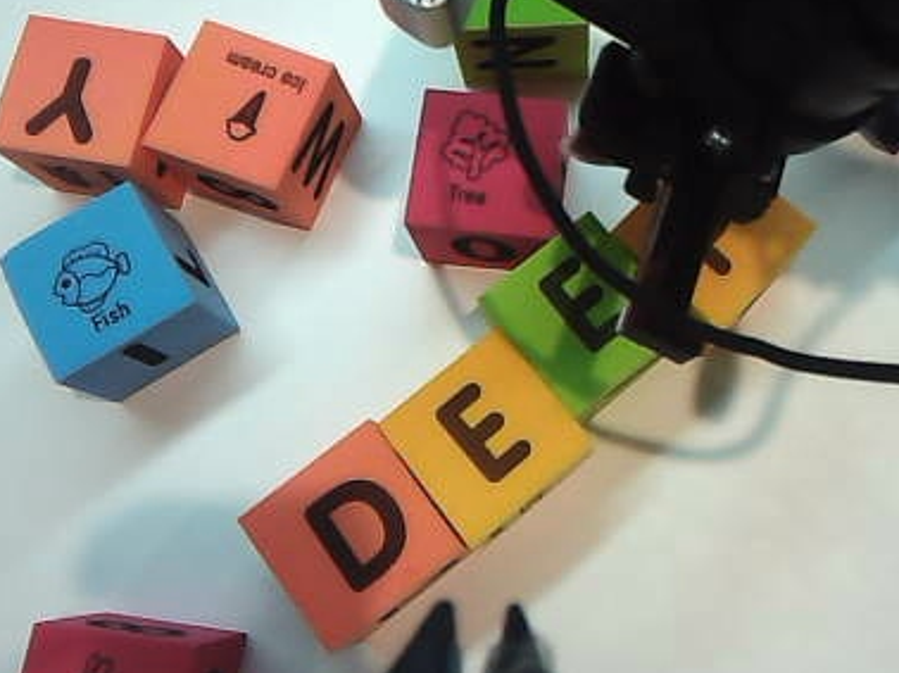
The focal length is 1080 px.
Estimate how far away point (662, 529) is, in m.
0.384
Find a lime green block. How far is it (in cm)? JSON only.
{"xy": [548, 305], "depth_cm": 35.6}
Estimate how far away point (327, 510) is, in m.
0.337
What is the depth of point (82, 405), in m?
0.398
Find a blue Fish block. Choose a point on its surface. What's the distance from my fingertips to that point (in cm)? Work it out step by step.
Where the fingertips would meet: pixel (475, 647), depth ≈ 9.5 cm
Blue Fish block: pixel (120, 300), depth ≈ 35.7 cm
Forward = object depth - fingertip depth = 35.7 - 9.5 = 26.2 cm
Right of the fingertips ≈ -14.3 cm
Down from the fingertips ≈ -0.9 cm
Total distance = √(forward² + right² + down²) = √(26.2² + (-14.3)² + (-0.9)²) = 29.9 cm
